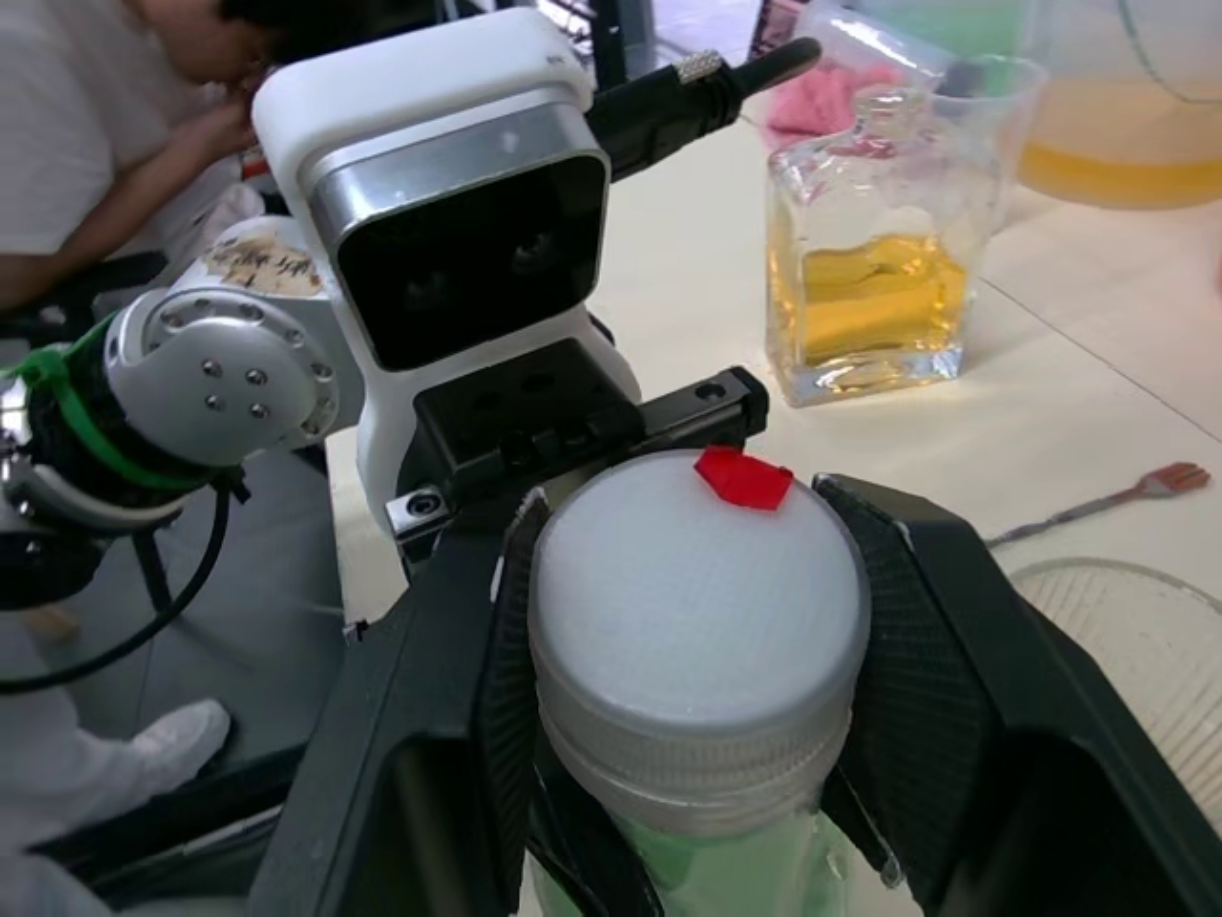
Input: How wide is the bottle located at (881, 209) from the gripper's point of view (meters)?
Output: 0.097 meters.
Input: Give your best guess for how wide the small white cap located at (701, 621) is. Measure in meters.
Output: 0.033 meters.
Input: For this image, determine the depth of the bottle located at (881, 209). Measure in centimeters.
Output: 33.9 centimeters.
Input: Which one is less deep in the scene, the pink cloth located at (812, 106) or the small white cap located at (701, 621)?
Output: The small white cap.
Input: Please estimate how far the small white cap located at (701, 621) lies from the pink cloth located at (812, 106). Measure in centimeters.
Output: 59.9 centimeters.
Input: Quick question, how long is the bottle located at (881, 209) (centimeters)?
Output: 14.1 centimeters.
